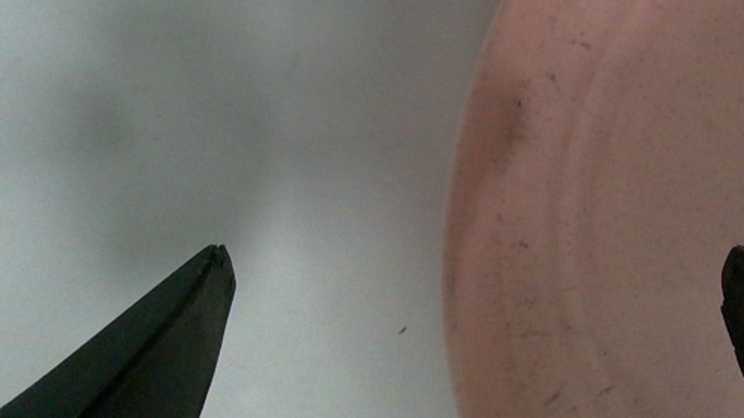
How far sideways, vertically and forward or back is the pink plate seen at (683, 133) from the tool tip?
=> 2 inches to the right, then 0 inches up, then 2 inches forward.
